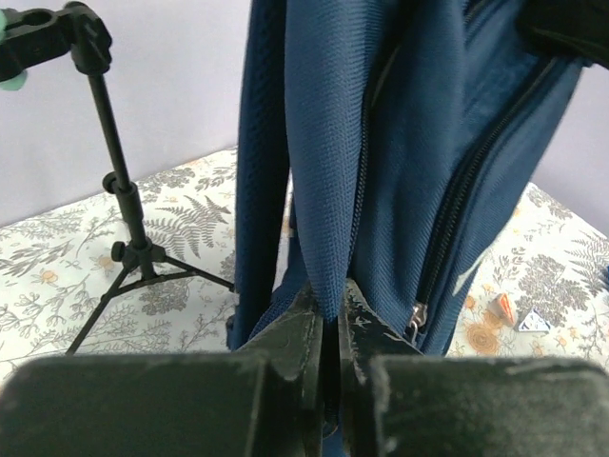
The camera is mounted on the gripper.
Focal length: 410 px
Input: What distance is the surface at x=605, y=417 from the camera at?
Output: Approx. 1.1 inches.
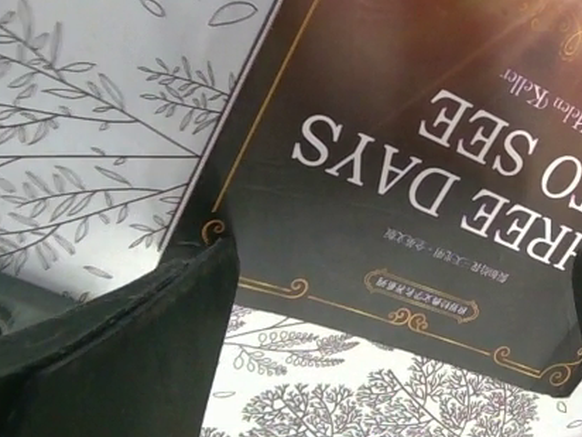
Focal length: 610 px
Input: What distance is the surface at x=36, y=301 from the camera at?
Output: Approx. 7.0 inches.
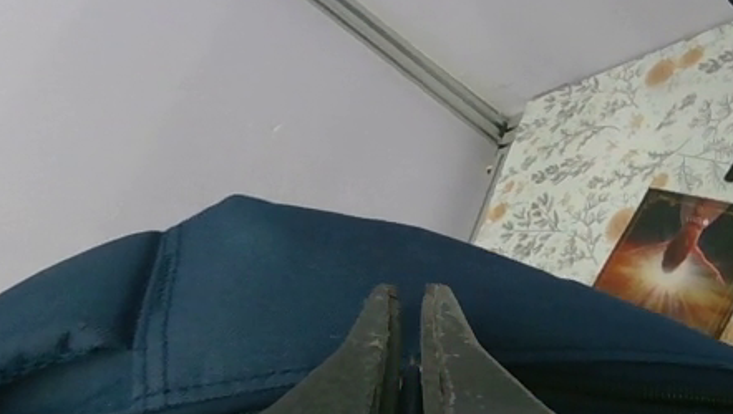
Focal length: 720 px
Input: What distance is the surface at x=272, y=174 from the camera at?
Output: Approx. 35.4 inches.
